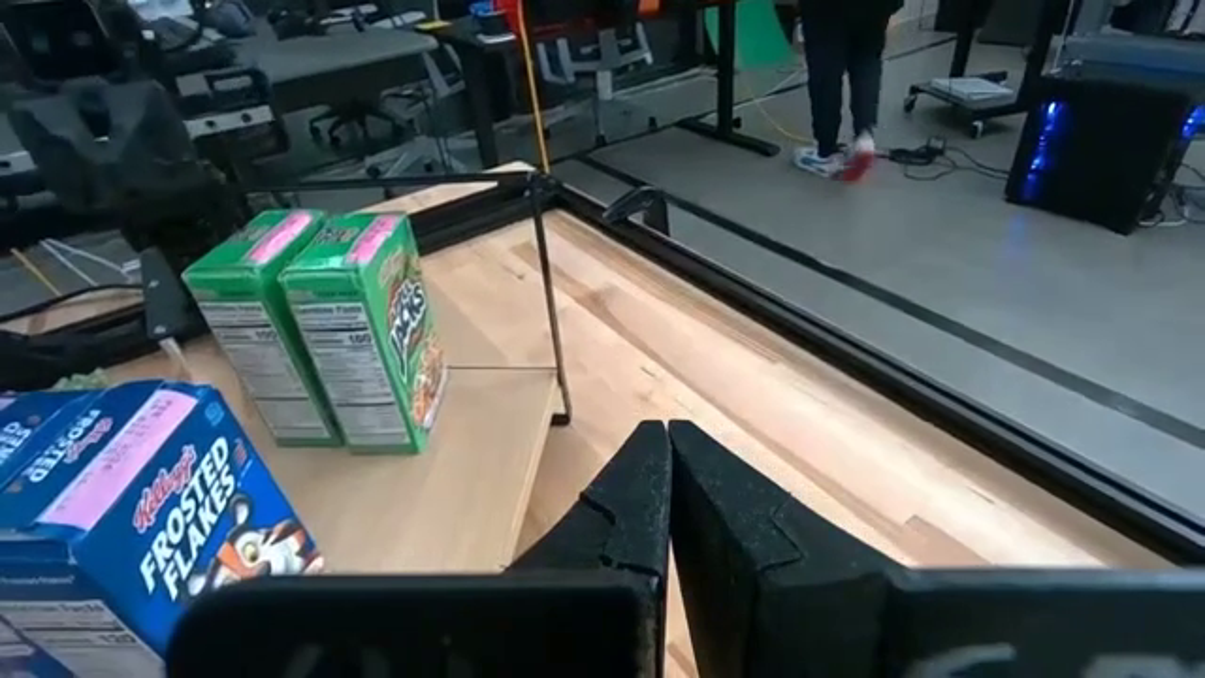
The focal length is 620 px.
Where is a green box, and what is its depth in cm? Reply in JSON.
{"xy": [232, 281], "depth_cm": 30.3}
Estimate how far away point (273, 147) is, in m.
0.403
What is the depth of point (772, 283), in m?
2.115
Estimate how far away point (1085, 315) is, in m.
1.824
